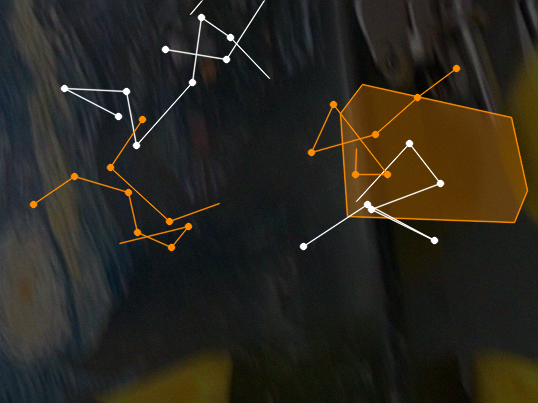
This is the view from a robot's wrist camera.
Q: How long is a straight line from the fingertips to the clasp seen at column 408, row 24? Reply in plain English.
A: The gap is 2.2 in.
